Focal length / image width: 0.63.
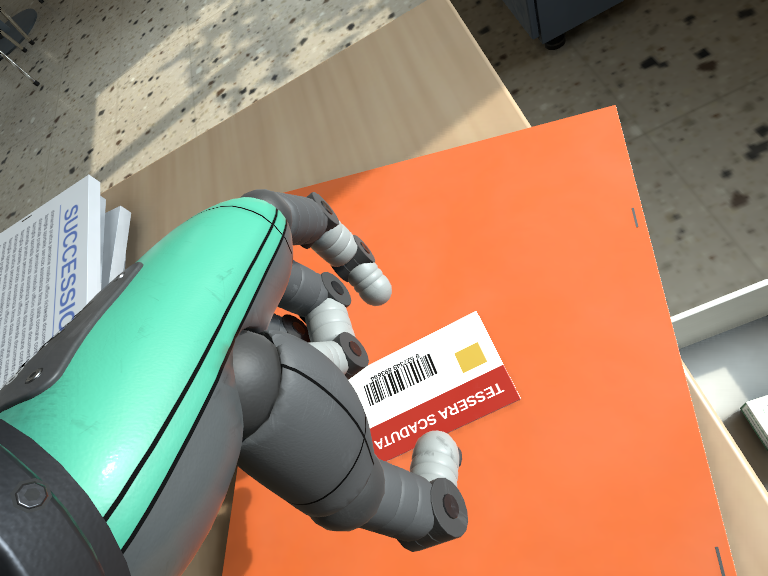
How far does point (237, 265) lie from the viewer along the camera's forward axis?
0.107m

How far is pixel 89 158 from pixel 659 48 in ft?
6.891

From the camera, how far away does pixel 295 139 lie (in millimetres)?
423

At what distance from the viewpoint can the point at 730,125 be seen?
3.406 feet

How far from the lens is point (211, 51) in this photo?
2045 millimetres

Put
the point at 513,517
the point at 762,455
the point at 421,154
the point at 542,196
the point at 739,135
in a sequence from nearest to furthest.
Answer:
the point at 513,517 → the point at 542,196 → the point at 421,154 → the point at 762,455 → the point at 739,135

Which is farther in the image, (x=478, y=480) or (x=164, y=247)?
(x=478, y=480)

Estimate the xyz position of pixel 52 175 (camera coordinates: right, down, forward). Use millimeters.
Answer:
(-1441, -489, 2136)

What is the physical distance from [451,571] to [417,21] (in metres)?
0.413

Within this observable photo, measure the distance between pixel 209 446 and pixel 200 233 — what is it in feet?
0.170

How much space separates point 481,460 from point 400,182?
186 mm

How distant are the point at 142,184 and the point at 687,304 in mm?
931

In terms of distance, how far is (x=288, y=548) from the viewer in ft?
0.847

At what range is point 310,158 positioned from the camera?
0.405 meters

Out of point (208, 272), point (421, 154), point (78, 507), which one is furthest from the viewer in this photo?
point (421, 154)

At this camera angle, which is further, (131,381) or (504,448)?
(504,448)

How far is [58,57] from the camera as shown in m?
2.682

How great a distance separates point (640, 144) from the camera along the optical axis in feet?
3.613

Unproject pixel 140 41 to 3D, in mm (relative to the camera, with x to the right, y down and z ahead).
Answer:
(-1168, -1182, 2357)

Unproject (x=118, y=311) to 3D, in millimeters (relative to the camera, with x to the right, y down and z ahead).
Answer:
(-49, 4, 91)

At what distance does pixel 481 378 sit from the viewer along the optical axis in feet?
0.835

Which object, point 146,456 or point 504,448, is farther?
point 504,448

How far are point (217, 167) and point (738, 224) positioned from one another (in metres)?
0.974
